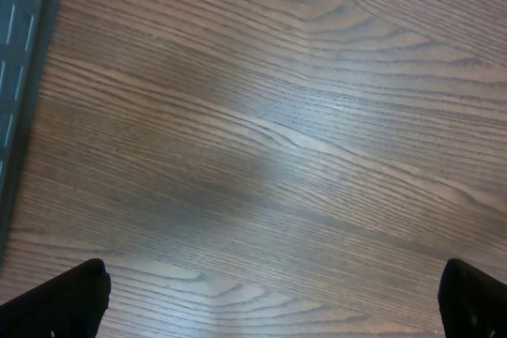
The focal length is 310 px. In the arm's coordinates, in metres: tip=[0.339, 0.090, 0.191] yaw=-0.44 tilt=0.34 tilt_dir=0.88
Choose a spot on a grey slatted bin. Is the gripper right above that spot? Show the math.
Grey slatted bin: at (5, 26)
Where the gripper would land: (240, 179)
Error right in the image ≈ -0.150 m
Error up in the image ≈ 0.110 m
Image right, in the arm's axes = (cos(yaw), sin(yaw)) = (cos(-0.44), sin(-0.44)) = (0.905, -0.426)
Image up, in the arm's axes = (-sin(yaw), cos(yaw)) = (0.426, 0.905)
Move = error right × image right + error up × image up = -0.150 × (0.905, -0.426) + 0.110 × (0.426, 0.905) = (-0.089, 0.163) m
Target = tip + move = (0.339, 0.090) + (-0.089, 0.163) = (0.250, 0.253) m
Distance to move = √((-0.089)² + 0.163²) = 0.186 m
Lined up (within 0.02 m)? 0.186 ≥ 0.02, so no
